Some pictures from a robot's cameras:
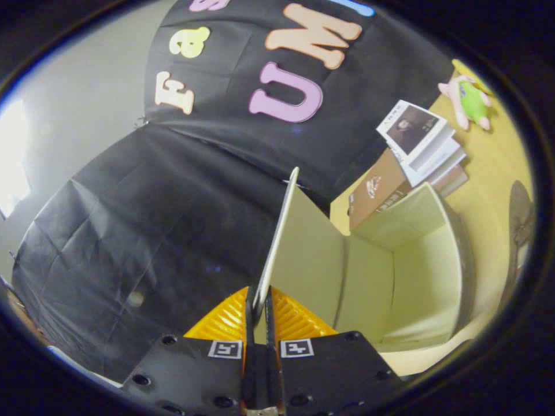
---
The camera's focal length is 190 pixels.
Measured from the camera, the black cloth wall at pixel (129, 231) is 58 centimetres away.
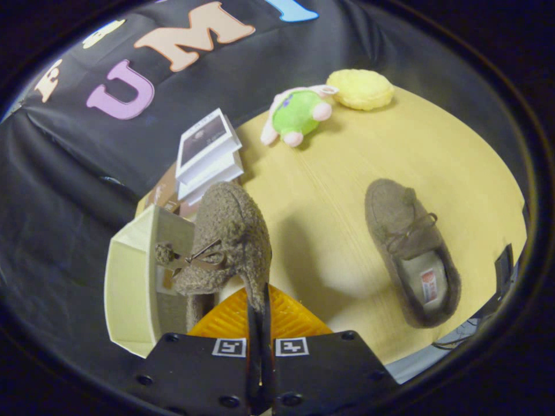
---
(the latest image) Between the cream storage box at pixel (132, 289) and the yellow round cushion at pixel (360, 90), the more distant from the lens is the yellow round cushion.
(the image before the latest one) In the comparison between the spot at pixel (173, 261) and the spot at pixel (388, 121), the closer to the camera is the spot at pixel (388, 121).
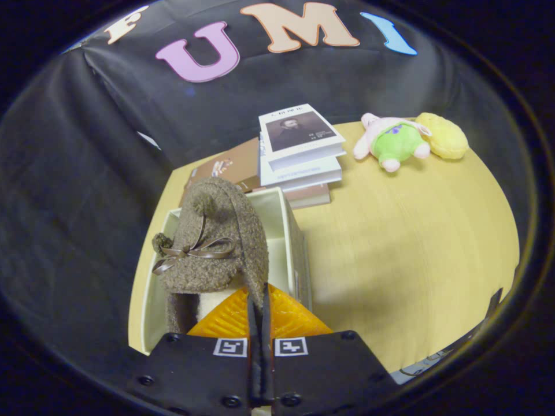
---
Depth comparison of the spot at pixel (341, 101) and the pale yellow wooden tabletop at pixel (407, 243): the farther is the spot at pixel (341, 101).
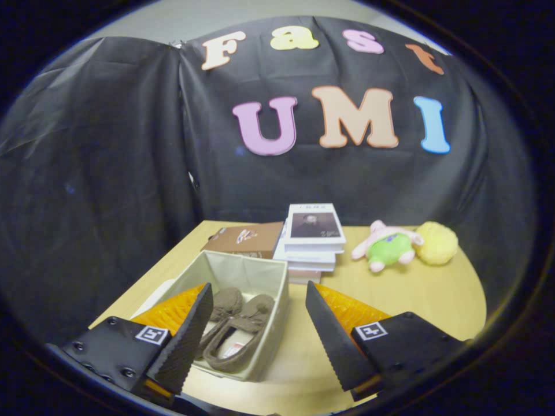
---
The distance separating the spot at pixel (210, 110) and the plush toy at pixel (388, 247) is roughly 110 centimetres.
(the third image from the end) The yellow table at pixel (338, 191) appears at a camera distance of 33 centimetres.
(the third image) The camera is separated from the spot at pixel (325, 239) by 37 centimetres.
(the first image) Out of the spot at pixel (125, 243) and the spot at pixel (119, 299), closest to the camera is the spot at pixel (119, 299).
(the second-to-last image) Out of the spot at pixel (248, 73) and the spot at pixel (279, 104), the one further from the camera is the spot at pixel (279, 104).
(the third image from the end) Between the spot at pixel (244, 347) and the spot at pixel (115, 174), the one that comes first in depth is the spot at pixel (244, 347).
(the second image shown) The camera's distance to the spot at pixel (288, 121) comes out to 37 centimetres.
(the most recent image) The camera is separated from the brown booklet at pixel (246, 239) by 61 centimetres.
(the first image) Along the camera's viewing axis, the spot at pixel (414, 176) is 37 centimetres out.
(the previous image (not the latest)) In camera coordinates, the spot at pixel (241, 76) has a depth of 56 centimetres.
